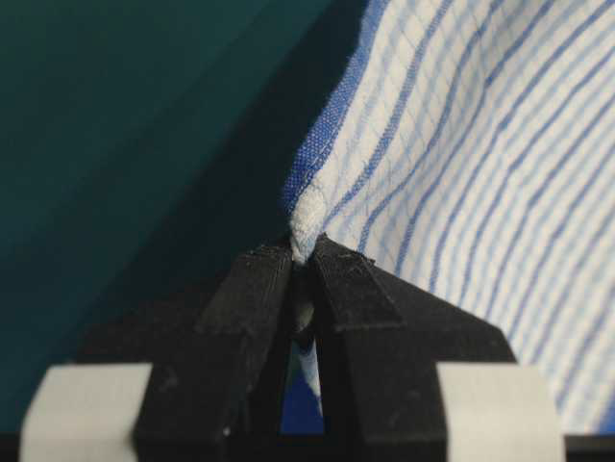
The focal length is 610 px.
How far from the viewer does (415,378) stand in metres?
0.082

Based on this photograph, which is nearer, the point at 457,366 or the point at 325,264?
the point at 457,366

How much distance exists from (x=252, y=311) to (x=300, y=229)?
0.104 ft

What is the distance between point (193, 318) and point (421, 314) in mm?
37

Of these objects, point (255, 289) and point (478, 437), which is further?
point (255, 289)

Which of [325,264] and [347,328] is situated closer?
[347,328]

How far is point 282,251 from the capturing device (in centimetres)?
13.8

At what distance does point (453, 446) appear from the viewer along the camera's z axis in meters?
0.072

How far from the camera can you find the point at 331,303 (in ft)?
0.363

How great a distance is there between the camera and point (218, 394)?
79mm

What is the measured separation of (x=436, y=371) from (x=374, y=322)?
1.5 centimetres

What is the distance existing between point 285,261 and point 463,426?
68 mm

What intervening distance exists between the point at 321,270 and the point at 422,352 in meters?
0.043

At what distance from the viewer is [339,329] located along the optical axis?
0.099 metres

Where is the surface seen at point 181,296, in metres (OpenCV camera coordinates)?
(-0.021, 0.013, 0.110)

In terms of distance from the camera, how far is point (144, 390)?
0.079m

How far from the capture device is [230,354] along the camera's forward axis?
3.53 inches

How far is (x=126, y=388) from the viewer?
0.079 meters

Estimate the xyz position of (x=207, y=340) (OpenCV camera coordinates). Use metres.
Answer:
(-0.013, 0.017, 0.092)

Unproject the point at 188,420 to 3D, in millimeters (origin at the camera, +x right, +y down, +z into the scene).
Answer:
(-13, 24, 75)

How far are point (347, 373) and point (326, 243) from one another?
62mm
